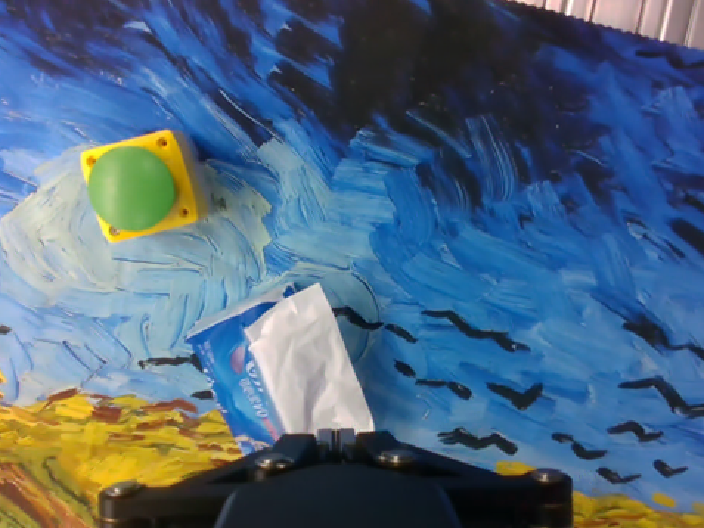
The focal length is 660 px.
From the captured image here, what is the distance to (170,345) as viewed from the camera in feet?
1.844

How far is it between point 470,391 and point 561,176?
19.5cm

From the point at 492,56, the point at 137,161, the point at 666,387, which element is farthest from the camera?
the point at 666,387

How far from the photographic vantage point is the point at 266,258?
0.553m

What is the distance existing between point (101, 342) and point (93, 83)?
0.698ft

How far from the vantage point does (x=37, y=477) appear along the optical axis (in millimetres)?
577

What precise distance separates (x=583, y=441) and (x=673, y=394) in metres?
0.086

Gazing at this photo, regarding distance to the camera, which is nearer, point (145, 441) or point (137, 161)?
point (137, 161)

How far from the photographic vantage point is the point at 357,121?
53.8 centimetres

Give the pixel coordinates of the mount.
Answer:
(337, 485)

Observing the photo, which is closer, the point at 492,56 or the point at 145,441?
the point at 492,56

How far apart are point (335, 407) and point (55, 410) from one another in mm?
244

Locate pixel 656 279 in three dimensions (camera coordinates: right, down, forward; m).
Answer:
(0.253, 0.013, 0.558)

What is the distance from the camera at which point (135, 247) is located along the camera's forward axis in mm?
551

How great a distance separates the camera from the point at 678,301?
56.1 centimetres

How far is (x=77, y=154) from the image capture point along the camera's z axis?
0.540 meters

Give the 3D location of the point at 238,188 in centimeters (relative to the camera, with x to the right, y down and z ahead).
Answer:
(-9.3, -6.2, 54.5)

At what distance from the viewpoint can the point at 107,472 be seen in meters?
0.576
